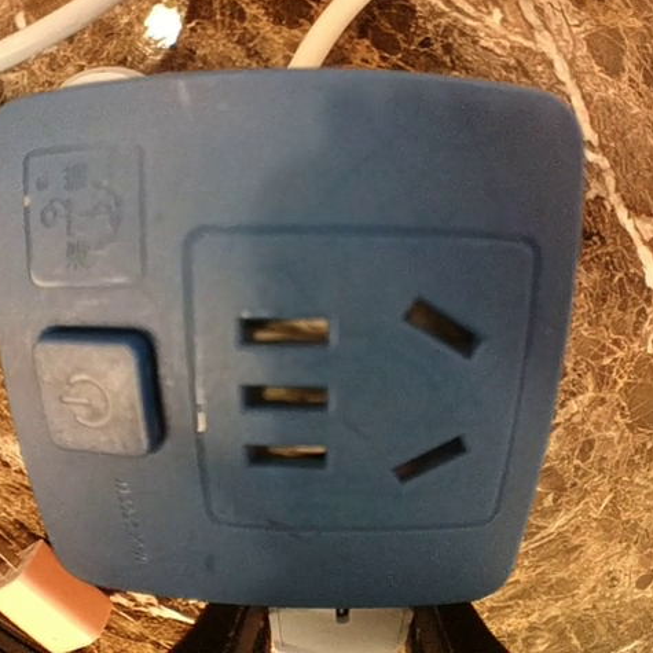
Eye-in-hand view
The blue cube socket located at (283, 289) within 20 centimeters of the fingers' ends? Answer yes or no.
yes

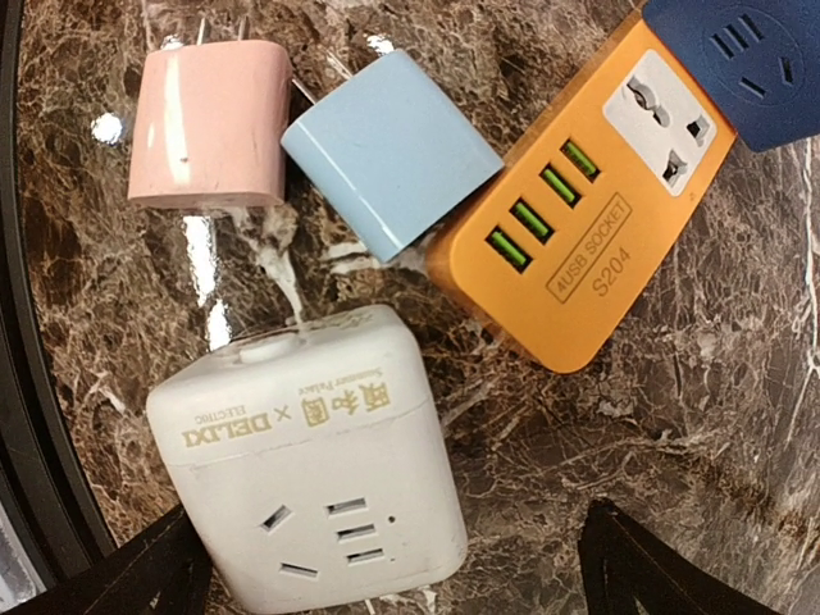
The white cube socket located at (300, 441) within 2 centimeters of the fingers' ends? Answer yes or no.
no

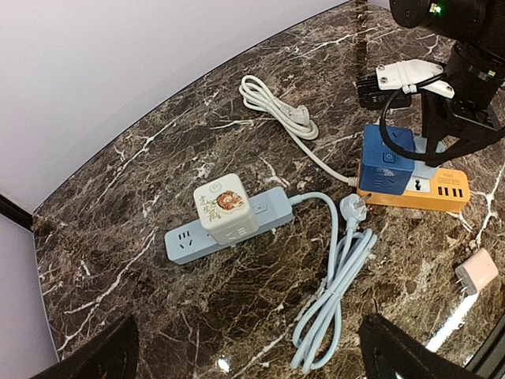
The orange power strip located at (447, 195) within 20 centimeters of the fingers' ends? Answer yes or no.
no

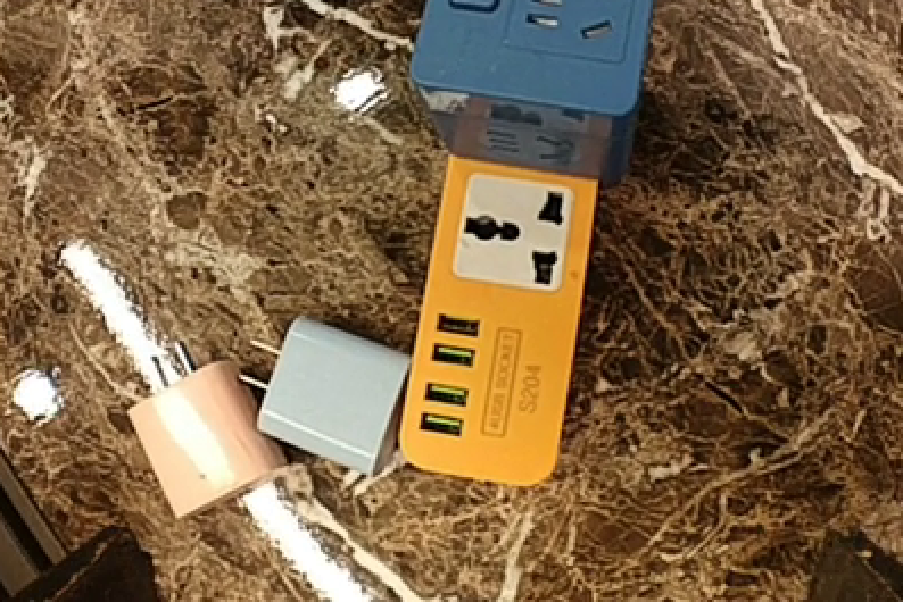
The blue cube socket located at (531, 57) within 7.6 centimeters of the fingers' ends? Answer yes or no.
no

